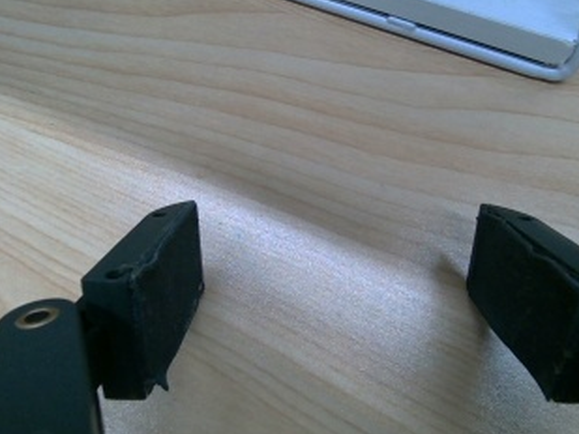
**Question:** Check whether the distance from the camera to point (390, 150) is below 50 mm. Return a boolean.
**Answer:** false

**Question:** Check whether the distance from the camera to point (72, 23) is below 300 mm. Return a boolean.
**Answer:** true

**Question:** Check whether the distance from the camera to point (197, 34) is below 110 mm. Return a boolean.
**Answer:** false

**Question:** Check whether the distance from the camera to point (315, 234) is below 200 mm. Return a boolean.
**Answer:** true

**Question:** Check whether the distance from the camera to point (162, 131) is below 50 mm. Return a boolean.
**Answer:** false

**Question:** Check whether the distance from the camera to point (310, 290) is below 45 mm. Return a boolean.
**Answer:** false

